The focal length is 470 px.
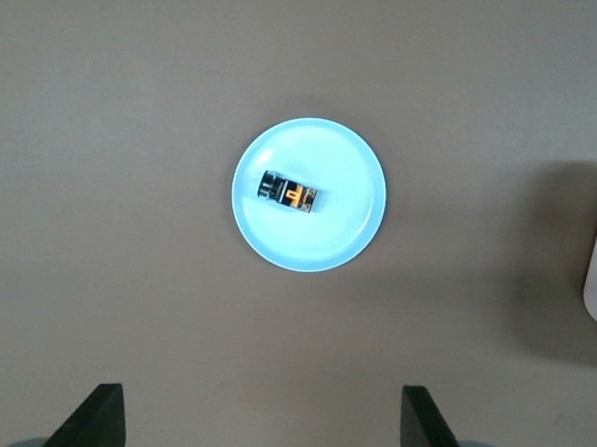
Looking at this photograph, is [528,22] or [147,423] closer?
[528,22]

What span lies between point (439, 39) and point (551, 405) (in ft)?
1.626

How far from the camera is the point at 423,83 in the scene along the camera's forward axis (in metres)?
0.575

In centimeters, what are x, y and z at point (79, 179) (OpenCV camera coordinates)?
(-27.5, -5.6, 58.6)

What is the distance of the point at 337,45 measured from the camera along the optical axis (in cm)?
56.9

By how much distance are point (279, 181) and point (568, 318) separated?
414 mm

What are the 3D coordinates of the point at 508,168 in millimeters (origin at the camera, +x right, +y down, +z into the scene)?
(260, -68, 587)

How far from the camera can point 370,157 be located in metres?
0.571

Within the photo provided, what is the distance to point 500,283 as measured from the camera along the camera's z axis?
0.604 m

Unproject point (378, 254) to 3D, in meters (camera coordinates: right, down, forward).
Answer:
(0.101, 0.040, 0.599)

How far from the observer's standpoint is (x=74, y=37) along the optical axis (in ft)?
1.859

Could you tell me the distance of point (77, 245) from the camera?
1.955ft

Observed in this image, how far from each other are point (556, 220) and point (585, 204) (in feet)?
0.133

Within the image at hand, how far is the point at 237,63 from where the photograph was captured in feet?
1.874

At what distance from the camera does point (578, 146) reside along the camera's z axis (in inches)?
22.98

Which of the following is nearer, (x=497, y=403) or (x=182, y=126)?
(x=182, y=126)

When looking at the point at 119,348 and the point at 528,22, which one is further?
the point at 119,348

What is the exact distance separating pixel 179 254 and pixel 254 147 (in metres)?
0.167

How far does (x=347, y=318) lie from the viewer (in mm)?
608

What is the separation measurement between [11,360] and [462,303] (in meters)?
0.599

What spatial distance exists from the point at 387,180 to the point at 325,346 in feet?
0.750
